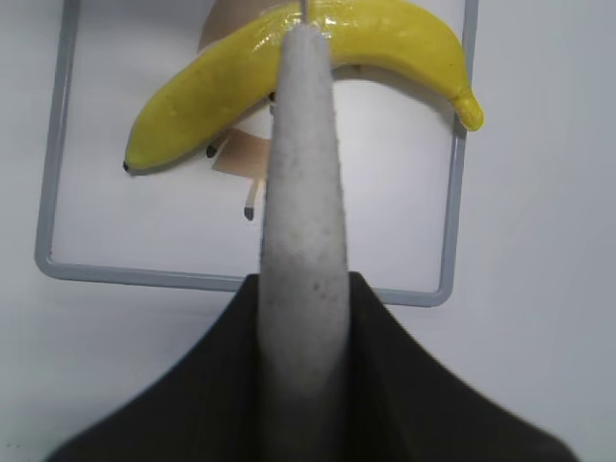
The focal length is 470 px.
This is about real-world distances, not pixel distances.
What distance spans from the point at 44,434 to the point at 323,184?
0.249 metres

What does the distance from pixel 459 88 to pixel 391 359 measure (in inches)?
8.28

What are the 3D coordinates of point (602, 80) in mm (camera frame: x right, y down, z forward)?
(177, -81, 289)

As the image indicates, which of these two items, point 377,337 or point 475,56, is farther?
point 475,56

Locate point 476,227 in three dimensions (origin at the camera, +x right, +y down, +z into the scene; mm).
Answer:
(99, 8, 281)

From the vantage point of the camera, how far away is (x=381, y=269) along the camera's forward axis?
10.73 inches

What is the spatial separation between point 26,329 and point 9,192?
2.88 inches

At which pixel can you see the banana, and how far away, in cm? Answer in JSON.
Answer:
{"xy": [258, 65], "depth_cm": 22.8}

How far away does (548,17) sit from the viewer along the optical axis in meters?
0.285

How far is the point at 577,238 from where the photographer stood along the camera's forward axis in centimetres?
28.8

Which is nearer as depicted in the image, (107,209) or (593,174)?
(107,209)

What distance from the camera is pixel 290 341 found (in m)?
0.087

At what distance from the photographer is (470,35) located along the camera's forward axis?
27.8 centimetres

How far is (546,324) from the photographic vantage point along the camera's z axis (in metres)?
0.286

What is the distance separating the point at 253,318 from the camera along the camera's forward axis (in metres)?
0.094

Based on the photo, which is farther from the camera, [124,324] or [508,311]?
[508,311]

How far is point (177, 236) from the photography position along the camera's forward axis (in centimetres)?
25.9

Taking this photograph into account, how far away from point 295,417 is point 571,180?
0.263 meters
